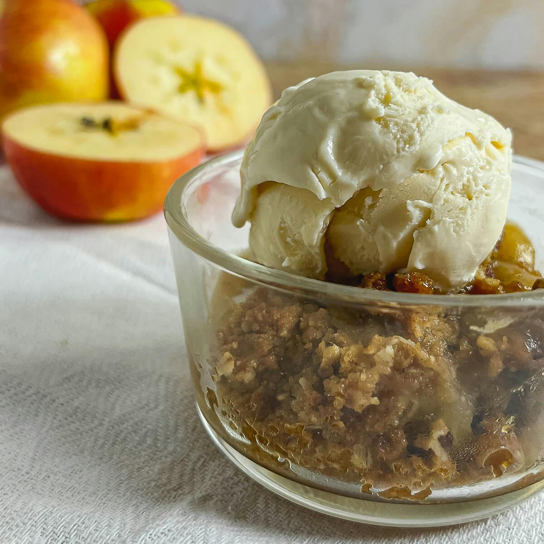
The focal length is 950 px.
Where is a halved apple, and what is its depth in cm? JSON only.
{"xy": [194, 75], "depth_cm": 40.0}
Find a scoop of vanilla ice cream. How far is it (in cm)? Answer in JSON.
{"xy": [374, 179], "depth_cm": 20.6}
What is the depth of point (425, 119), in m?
0.208
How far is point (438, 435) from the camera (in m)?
0.192
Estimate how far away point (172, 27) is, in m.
0.399
